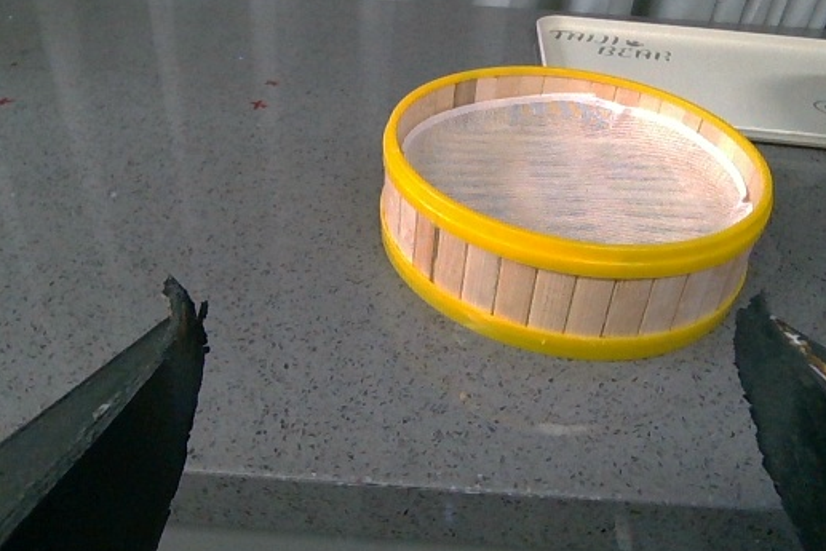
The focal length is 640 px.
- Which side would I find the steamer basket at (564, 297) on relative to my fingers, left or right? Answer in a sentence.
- The lateral correction needed for the steamer basket at (564, 297) is to the right.
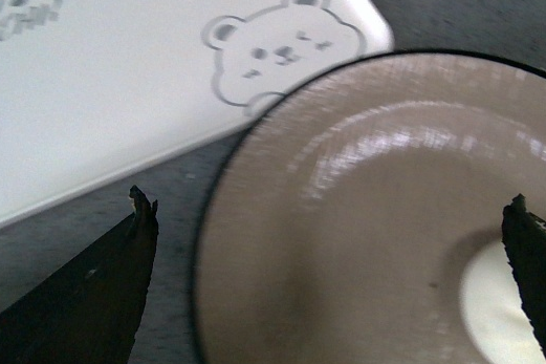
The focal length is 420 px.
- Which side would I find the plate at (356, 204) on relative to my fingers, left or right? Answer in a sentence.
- The lateral correction needed for the plate at (356, 204) is to the right.
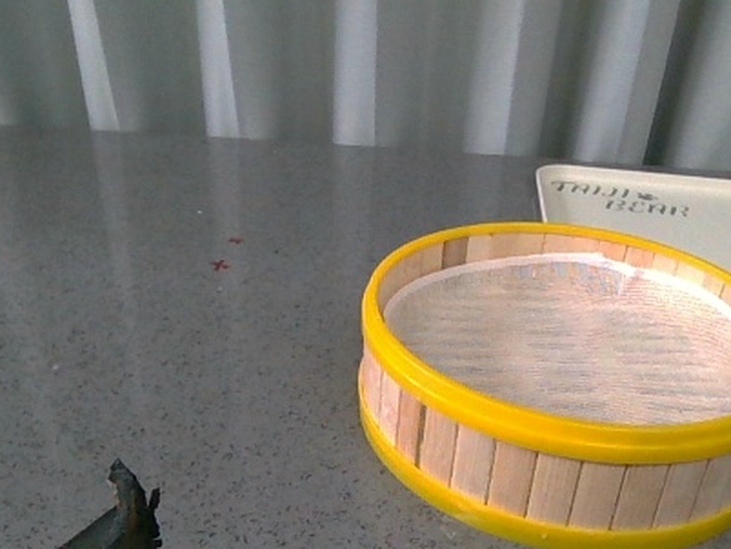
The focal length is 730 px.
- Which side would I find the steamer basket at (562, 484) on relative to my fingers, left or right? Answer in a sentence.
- The lateral correction needed for the steamer basket at (562, 484) is to the right.
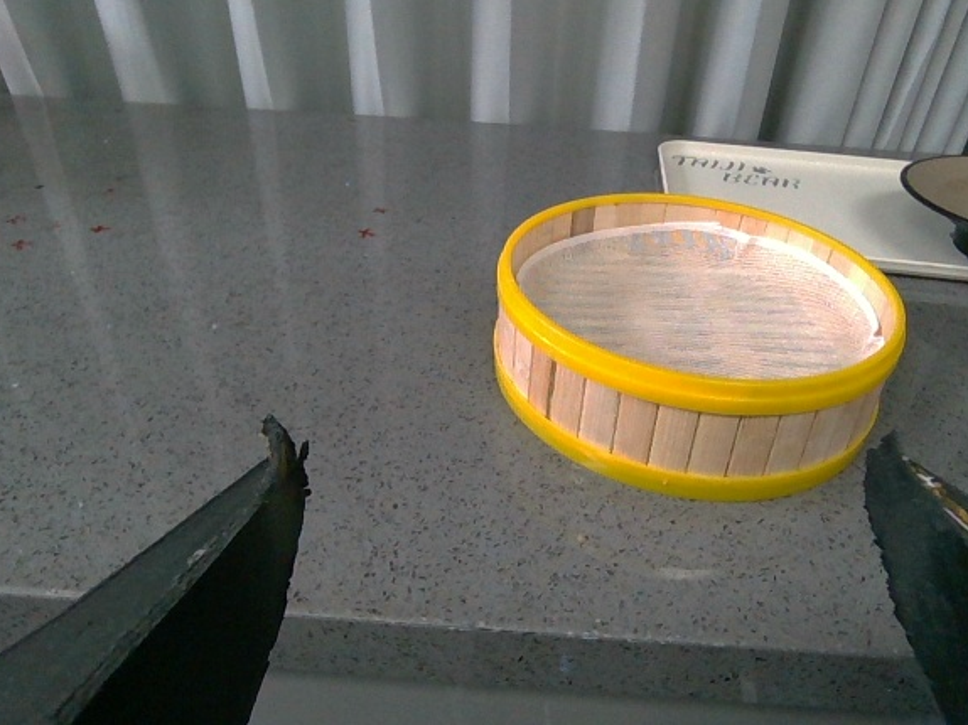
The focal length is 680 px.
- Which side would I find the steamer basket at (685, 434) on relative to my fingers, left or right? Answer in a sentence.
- The lateral correction needed for the steamer basket at (685, 434) is to the right.
